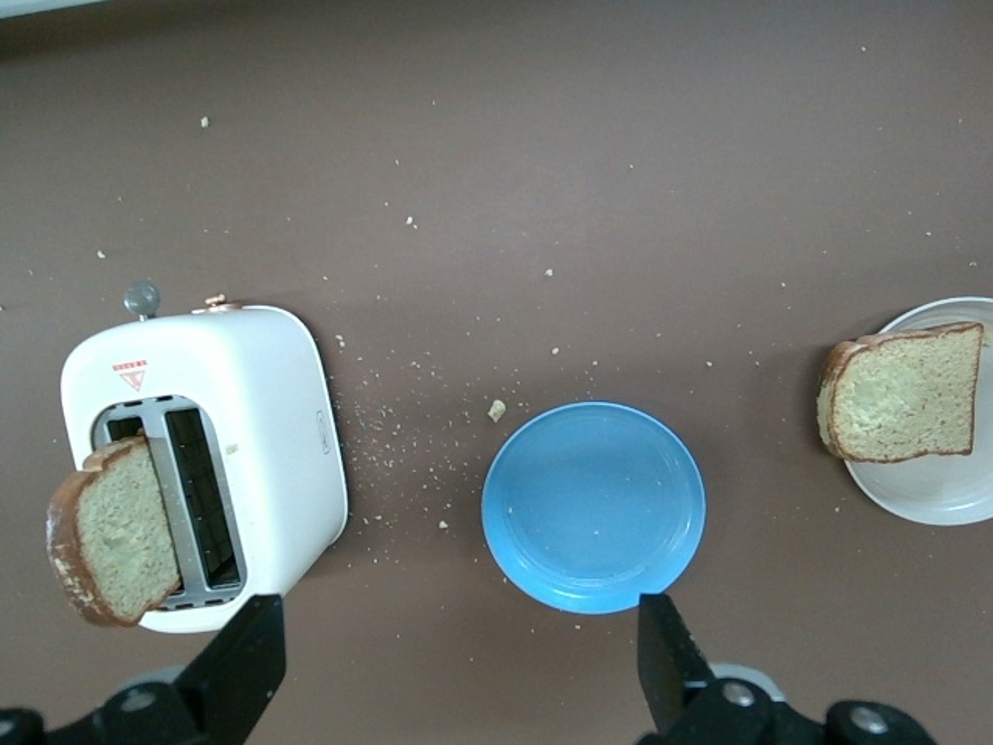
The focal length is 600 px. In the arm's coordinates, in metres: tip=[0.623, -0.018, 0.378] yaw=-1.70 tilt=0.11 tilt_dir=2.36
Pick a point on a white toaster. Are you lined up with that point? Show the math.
White toaster: pixel (264, 404)
Going straight down, the gripper lands at: (519, 373)
Gap right in the picture ≈ -0.174 m
Gap up in the picture ≈ 0.003 m
Picture right, in the arm's axes = (cos(yaw), sin(yaw)) = (cos(-1.70), sin(-1.70)) = (-0.129, -0.992)
Picture up, in the arm's axes = (-sin(yaw), cos(yaw)) = (0.992, -0.129)
Move = gap right * picture right + gap up * picture up = -0.174 * (-0.129, -0.992) + 0.003 * (0.992, -0.129) = (0.025, 0.172) m
New position = tip + move = (0.623, -0.018) + (0.025, 0.172) = (0.648, 0.154) m
Distance to move = sqrt(0.025^2 + 0.172^2) = 0.174 m
Lined up (within 0.02 m)? 0.174 >= 0.02, so no
